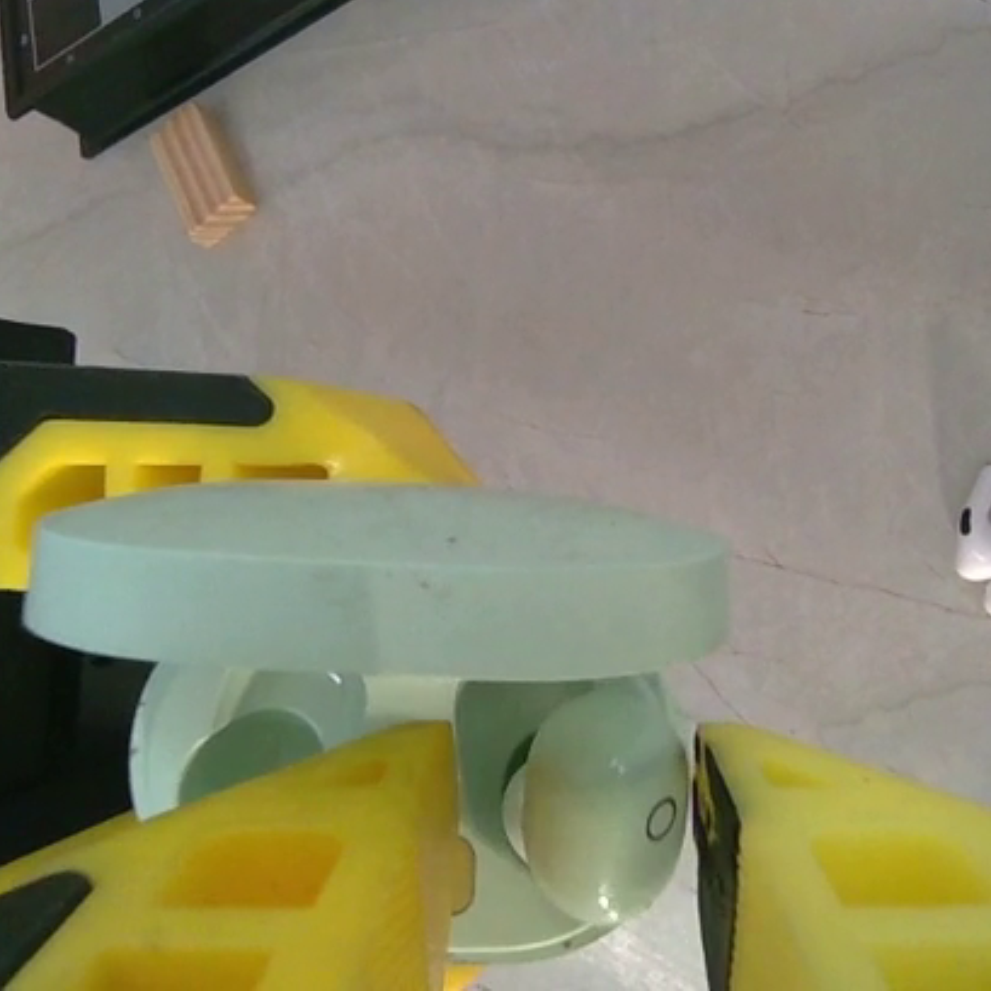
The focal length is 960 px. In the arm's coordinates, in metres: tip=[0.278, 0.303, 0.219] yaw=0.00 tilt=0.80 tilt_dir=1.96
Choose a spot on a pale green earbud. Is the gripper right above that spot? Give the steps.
Pale green earbud: at (614, 786)
Going straight down, the gripper lands at: (573, 771)
Gap right in the image ≈ 0.006 m
Gap up in the image ≈ 0.000 m
Image right, in the arm's axes = (cos(yaw), sin(yaw)) = (cos(0.00), sin(0.00)) = (1.000, 0.000)
Image up, in the arm's axes = (-sin(yaw), cos(yaw)) = (0.000, 1.000)
Move = gap right · image right + gap up · image up = 0.006 · (1.000, 0.000) + 0.000 · (0.000, 1.000) = (0.006, 0.000) m
New position = tip + move = (0.278, 0.303) + (0.006, 0.000) = (0.284, 0.303) m
Distance to move = √(0.006² + 0.000²) = 0.006 m
Lined up (within 0.02 m)? 0.006 < 0.02, so yes
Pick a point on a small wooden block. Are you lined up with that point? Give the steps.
Small wooden block: at (202, 173)
Going straight down, the gripper lands at: (573, 771)
Gap right in the image ≈ -0.240 m
Gap up in the image ≈ 0.218 m
Image right, in the arm's axes = (cos(yaw), sin(yaw)) = (cos(0.00), sin(0.00)) = (1.000, 0.000)
Image up, in the arm's axes = (-sin(yaw), cos(yaw)) = (0.000, 1.000)
Move = gap right · image right + gap up · image up = -0.240 · (1.000, 0.000) + 0.218 · (0.000, 1.000) = (-0.240, 0.218) m
New position = tip + move = (0.278, 0.303) + (-0.240, 0.218) = (0.038, 0.521) m
Distance to move = √((-0.240)² + 0.218²) = 0.324 m
Lined up (within 0.02 m)? 0.324 ≥ 0.02, so no
